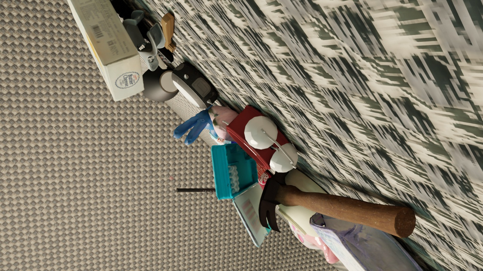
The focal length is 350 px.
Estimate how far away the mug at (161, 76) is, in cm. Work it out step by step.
Edge pixels: (159, 56), (159, 101)
Real size parallel to the image plane: about 10.6 cm
Apparent size = 101 - 56 = 45 px
Distance from the camera = focal length * real size / apparent size = 350 * 10.6 / 45 = 82.4 cm
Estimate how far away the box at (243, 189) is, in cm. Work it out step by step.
Edge pixels: (237, 143), (257, 247)
Real size parallel to the image plane: about 20.3 cm
Apparent size = sqrt((257 - 237)^2 + (247 - 143)^2) = 106 px
Distance from the camera = focal length * real size / apparent size = 350 * 20.3 / 106 = 67.0 cm
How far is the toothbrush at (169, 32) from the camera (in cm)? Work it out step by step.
Edge pixels: (169, 12), (170, 51)
Real size parallel to the image plane: about 5.7 cm
Apparent size = sqrt((170 - 169)^2 + (51 - 12)^2) = 39 px
Distance from the camera = focal length * real size / apparent size = 350 * 5.7 / 39 = 51.2 cm
